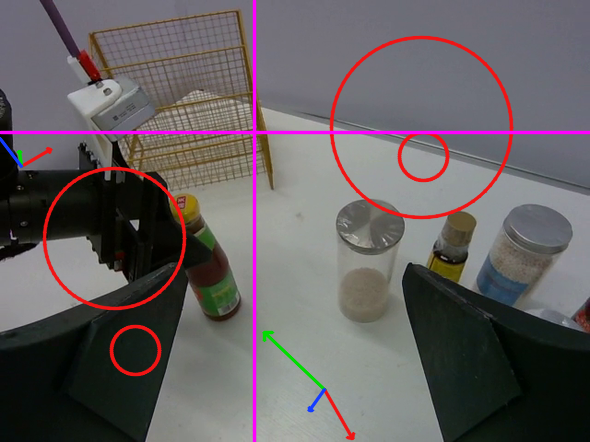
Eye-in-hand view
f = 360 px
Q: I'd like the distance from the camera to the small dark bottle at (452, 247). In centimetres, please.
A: 36.9 cm
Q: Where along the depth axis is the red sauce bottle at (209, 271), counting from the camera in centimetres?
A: 40.4 cm
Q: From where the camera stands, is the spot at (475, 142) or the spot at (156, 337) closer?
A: the spot at (156, 337)
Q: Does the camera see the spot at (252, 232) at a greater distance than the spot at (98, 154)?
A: yes
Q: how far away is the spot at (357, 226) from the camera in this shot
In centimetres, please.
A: 36.4 cm
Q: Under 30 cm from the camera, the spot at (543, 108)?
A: no
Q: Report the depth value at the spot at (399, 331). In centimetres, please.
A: 44.0 cm
